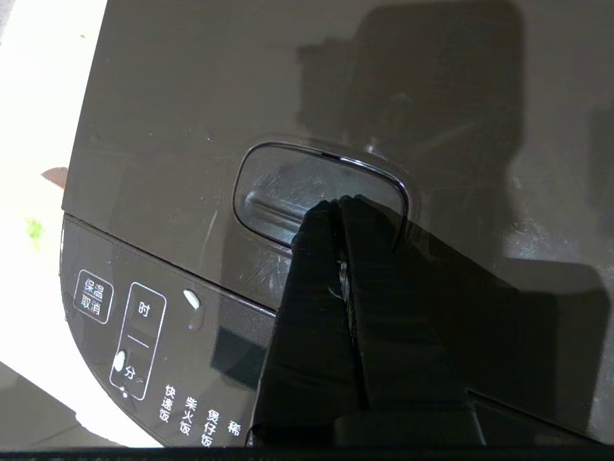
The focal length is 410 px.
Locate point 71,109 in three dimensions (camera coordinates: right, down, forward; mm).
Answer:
(-259, -132, 448)

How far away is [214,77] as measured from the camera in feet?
0.527

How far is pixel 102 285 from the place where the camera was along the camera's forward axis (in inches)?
7.19

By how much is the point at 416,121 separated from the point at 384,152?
0.013 metres

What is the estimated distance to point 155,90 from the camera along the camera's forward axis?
0.173 meters

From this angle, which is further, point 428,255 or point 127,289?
point 127,289

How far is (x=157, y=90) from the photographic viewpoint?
17.3 centimetres

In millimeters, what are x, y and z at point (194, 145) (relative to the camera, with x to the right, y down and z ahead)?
(-45, -34, 164)

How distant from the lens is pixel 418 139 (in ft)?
0.418

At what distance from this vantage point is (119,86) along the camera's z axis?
181 millimetres

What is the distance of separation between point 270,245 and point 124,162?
0.081 m

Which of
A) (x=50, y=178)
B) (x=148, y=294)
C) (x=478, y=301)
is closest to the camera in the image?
(x=478, y=301)

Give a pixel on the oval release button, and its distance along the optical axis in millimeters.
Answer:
[286,186], 147 millimeters

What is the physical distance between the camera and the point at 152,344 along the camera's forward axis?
170 millimetres

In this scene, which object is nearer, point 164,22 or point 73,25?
point 164,22

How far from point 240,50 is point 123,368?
0.462 feet

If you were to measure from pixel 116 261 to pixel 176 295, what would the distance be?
0.117 feet

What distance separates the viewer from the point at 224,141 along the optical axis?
158mm
